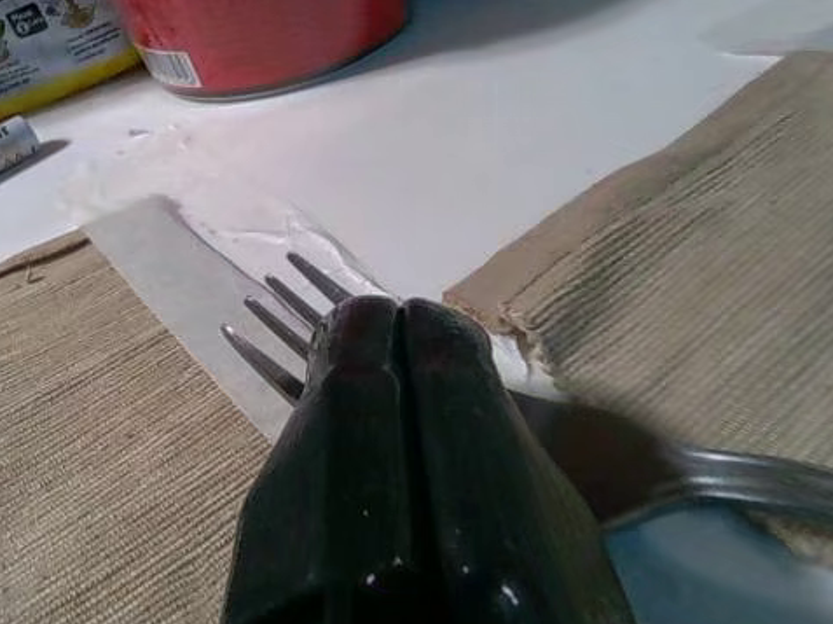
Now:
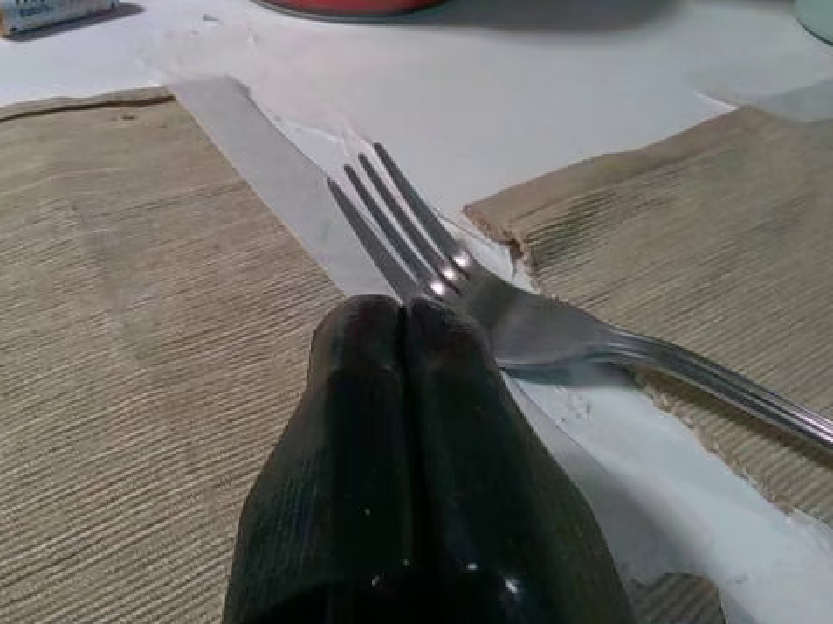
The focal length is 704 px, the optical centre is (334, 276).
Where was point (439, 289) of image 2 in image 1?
hidden
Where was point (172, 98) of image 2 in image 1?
[86, 242]
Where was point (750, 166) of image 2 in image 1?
[823, 129]
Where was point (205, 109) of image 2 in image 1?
[123, 244]
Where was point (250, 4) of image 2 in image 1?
[182, 103]
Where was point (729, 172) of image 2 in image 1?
[795, 145]
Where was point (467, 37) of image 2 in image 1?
[427, 69]
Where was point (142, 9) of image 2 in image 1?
[67, 143]
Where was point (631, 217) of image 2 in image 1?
[676, 247]
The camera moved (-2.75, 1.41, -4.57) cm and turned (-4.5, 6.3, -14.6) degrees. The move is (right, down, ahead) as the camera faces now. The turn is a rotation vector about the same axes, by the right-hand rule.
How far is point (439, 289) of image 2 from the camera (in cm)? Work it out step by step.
Match in image 1: hidden, so can't triangulate
Depth ~ 16.6 cm
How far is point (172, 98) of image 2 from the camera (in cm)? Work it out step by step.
Match in image 1: (86, 242)
Lens distortion: small
With the camera's turn undone = (86, 242) rotated by (4.5, -6.3, 14.6) degrees = (18, 109)
Shift in x = 18 - 172 = -154 px
Pixels from centre = 18 - 334 = -316 px
Depth = (focal length * move right - pixels from centre * move ahead) / shift = (704 * (-2.75) - (-316) * (-4.57)) / (-154) = (-1936 - 1444.12) / (-154) = -3380.12 / (-154) = 21.9 cm
